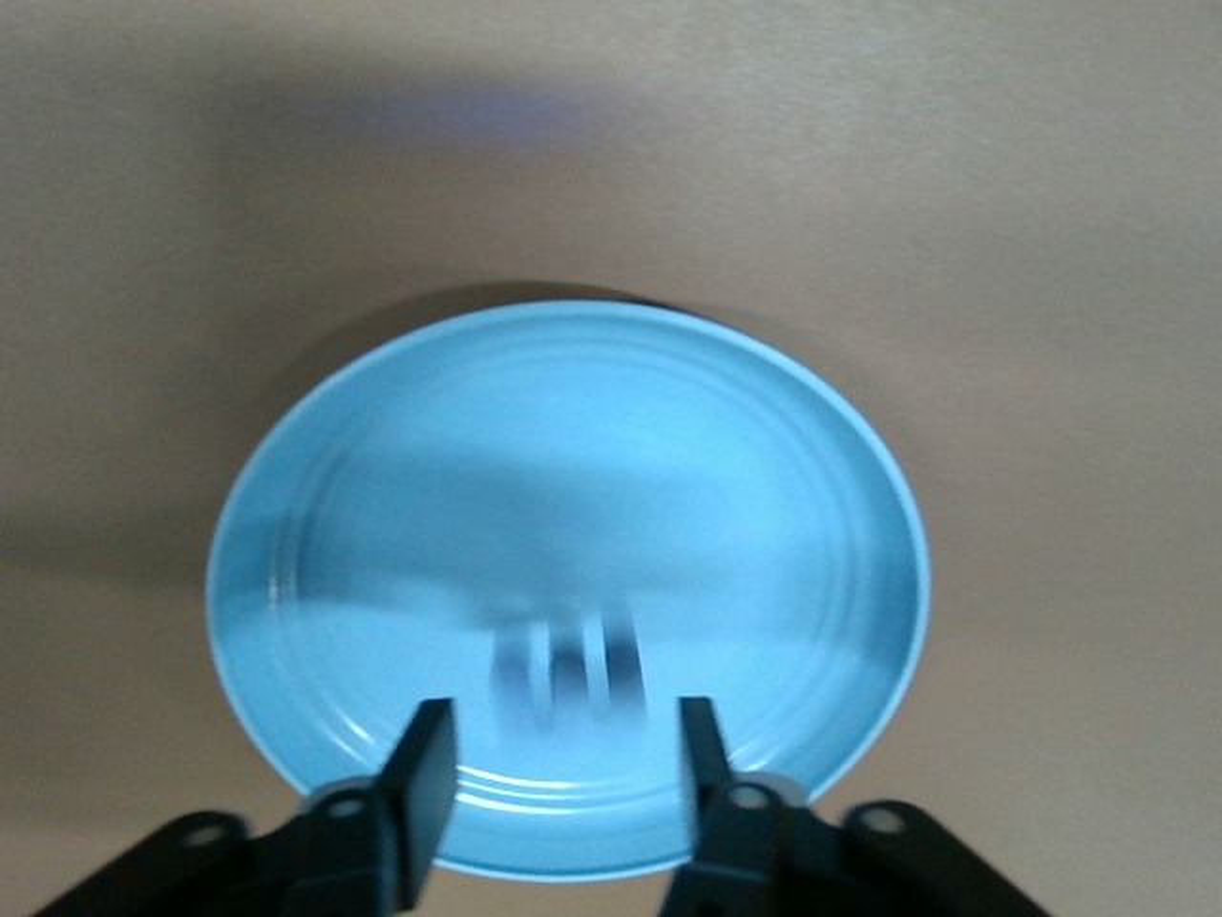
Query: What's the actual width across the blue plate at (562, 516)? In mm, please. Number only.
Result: 191
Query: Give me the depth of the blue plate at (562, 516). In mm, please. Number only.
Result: 207
